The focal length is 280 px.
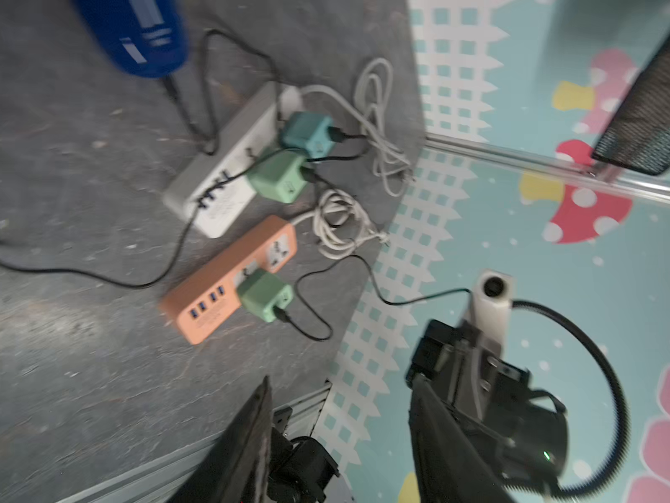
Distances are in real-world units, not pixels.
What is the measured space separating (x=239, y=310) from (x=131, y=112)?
0.773 feet

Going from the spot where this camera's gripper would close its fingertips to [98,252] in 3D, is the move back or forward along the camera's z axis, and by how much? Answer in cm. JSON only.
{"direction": "forward", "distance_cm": 11.6}

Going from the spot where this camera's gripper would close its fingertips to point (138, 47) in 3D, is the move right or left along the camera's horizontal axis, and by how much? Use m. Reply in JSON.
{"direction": "left", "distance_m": 0.118}

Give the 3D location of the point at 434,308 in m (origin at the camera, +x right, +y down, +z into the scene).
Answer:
(0.268, 0.142, 0.749)

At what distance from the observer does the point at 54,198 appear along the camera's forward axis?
182 mm

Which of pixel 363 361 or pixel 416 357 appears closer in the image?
pixel 416 357

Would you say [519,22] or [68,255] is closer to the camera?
[68,255]

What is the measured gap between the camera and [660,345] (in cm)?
56.1

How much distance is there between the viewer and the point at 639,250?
2.008ft

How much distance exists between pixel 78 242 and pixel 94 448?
18.9 centimetres

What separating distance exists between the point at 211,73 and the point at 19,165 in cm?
14.1

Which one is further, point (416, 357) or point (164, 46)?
point (416, 357)

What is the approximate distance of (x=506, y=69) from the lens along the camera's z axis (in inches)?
21.38

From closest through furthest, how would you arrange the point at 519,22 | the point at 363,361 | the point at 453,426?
the point at 453,426 → the point at 519,22 → the point at 363,361

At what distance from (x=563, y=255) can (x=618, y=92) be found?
1.091 ft

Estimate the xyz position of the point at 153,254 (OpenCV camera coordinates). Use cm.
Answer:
(-15.8, 0.2, 24.8)

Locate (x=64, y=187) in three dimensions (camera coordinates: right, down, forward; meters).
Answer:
(-0.174, -0.038, 0.184)

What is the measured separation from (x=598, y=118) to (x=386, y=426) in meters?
0.798

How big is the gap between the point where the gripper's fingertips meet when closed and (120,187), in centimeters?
21.7

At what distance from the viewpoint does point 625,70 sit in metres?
0.447

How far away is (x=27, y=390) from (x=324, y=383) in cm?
63.0

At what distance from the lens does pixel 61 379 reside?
0.222m

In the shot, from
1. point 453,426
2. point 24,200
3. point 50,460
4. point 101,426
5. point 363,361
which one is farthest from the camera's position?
point 363,361

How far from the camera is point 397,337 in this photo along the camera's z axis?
2.521 ft

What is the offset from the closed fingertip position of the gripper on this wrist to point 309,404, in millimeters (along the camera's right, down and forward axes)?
(-63, 306, 611)

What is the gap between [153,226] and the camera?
9.43 inches

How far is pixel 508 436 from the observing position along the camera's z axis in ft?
0.766
